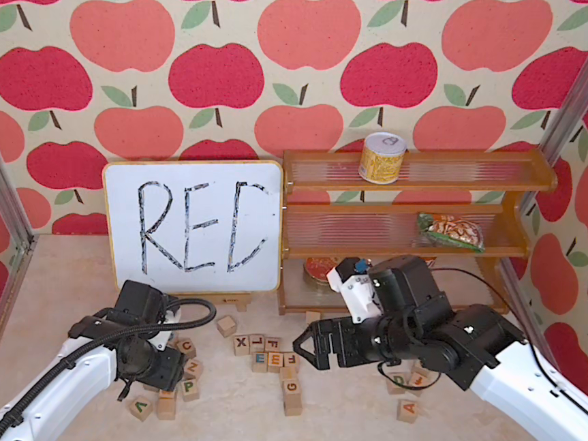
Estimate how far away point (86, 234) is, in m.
1.26
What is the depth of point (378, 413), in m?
0.94
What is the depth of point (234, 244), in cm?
101.5
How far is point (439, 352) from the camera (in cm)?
52.1
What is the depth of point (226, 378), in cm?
98.4
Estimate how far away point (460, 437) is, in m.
0.91
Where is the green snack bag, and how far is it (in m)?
(454, 229), 0.955 m
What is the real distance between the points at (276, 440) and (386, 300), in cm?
42.5
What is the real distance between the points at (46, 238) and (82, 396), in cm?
77.9
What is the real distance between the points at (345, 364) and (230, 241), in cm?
43.7
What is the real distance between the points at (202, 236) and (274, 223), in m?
0.15
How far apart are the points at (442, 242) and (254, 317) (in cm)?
40.8
